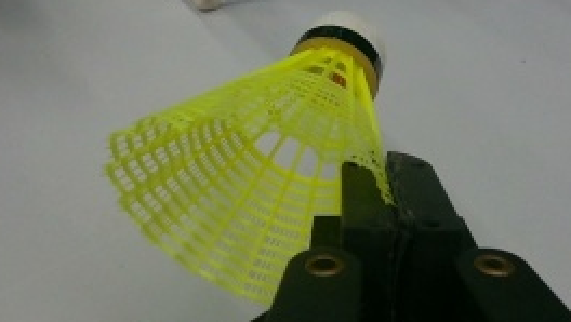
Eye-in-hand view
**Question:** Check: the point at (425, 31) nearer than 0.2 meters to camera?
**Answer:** no

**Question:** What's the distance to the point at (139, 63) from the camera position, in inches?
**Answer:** 9.7 inches

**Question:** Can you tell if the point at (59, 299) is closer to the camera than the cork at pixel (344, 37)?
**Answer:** no

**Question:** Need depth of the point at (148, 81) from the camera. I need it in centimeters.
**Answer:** 23.8 centimeters

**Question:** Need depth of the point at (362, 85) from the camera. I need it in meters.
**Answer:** 0.115 meters

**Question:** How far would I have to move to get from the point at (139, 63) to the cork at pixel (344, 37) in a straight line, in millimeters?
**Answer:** 148 millimeters

